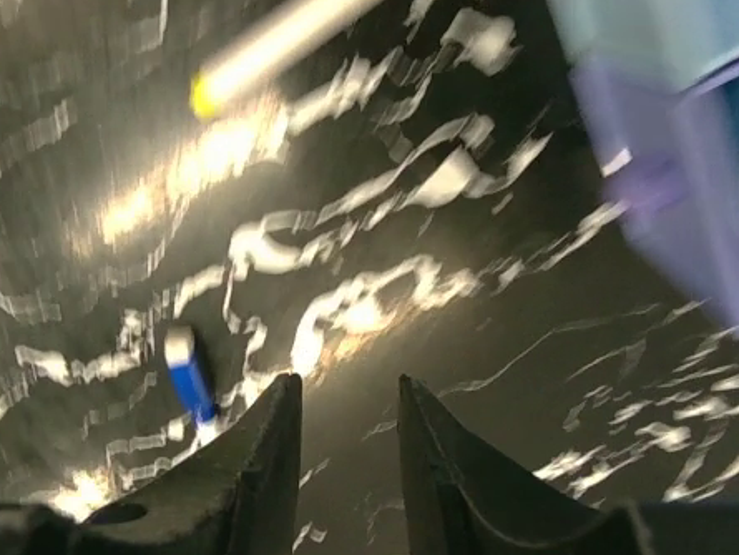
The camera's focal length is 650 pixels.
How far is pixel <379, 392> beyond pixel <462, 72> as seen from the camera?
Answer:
It's 0.049 metres farther away.
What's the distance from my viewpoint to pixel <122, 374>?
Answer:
It's roughly 0.267 metres from the lens.
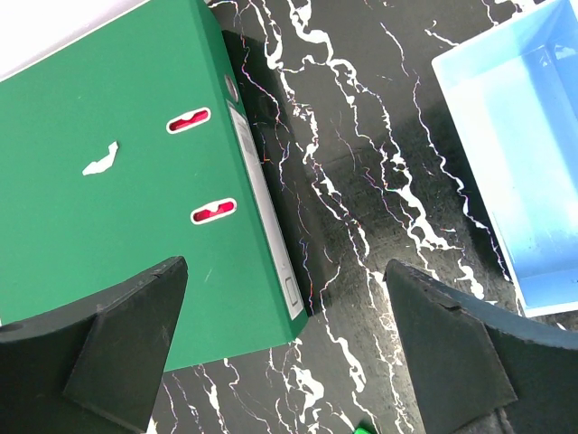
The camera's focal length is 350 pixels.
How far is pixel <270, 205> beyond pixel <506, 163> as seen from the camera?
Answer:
It's 0.069 metres farther away.
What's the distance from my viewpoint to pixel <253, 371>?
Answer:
It's roughly 0.377 metres from the lens.
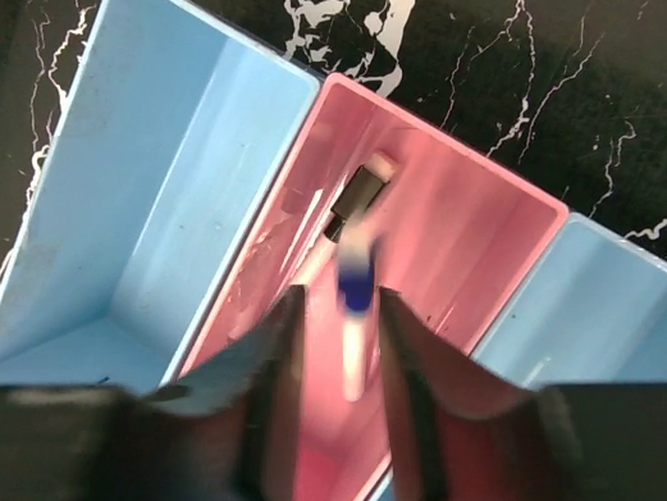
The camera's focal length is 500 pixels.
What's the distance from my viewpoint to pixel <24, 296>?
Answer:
It's roughly 0.196 metres from the lens.
